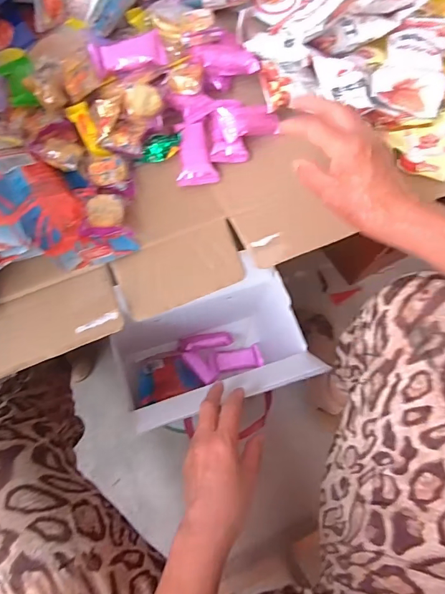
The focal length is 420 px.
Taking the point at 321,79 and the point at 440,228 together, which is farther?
the point at 321,79

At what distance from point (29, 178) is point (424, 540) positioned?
51.9 centimetres

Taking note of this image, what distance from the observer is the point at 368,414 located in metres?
0.484

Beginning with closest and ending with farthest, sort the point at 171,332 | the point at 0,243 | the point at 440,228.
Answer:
the point at 440,228 → the point at 0,243 → the point at 171,332

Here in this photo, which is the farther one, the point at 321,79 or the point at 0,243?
the point at 321,79

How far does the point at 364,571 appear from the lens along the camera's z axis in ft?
1.449

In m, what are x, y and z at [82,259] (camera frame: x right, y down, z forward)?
(-0.141, -0.039, 0.394)

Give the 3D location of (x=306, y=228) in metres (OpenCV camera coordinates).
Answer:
(0.089, -0.081, 0.478)

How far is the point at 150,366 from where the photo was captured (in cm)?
75.9

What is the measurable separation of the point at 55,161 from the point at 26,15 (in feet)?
0.813

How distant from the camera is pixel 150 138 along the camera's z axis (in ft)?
1.534

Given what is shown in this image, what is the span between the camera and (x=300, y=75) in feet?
1.617

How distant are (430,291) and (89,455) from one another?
67.0 cm

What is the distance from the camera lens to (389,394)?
44.7cm

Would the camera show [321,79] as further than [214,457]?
Yes

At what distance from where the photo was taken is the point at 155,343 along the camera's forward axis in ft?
2.519

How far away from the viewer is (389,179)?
361 mm

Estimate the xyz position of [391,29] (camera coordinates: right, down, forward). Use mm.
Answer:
(200, -330, 515)

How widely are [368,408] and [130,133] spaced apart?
0.400 m

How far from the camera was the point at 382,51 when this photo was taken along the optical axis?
1.751 feet

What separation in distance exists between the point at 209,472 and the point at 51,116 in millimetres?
429

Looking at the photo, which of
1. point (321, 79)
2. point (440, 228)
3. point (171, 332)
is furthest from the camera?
point (171, 332)

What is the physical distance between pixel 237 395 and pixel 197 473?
3.82 inches
